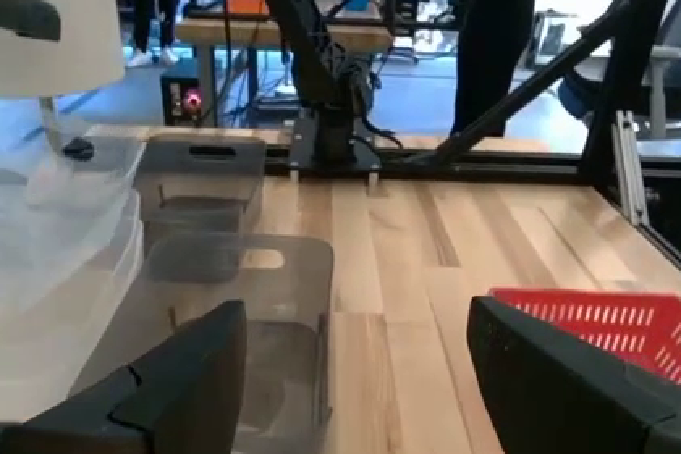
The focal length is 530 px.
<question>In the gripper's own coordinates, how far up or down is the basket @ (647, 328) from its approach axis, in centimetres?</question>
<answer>15.7 cm down.</answer>
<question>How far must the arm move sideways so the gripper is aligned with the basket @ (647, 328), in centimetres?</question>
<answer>25.7 cm right.</answer>
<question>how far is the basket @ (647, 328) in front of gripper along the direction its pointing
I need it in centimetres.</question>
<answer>Approximately 26.4 cm.</answer>
